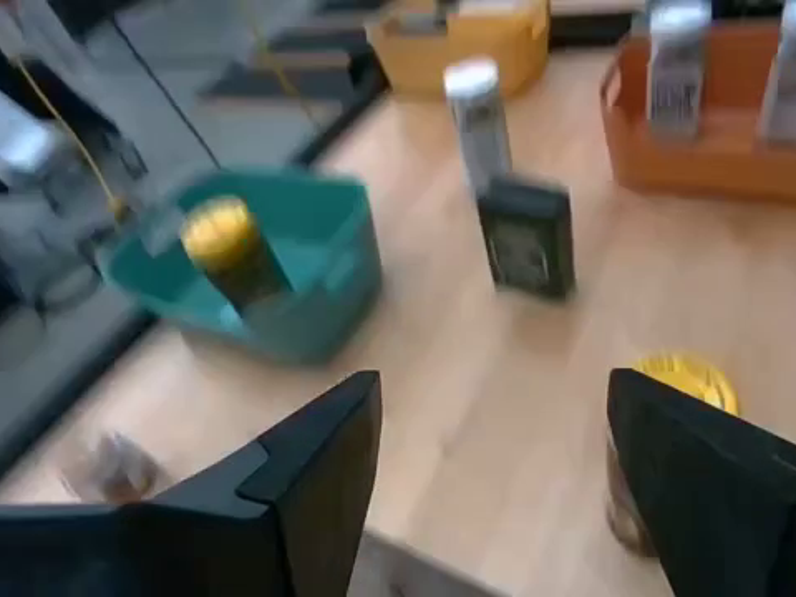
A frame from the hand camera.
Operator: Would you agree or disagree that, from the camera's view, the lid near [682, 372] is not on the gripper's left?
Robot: agree
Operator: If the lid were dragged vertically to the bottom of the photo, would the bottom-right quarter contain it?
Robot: yes
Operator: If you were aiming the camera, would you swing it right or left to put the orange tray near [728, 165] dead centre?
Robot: right
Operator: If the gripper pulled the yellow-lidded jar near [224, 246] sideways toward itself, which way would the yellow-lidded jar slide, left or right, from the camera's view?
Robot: right
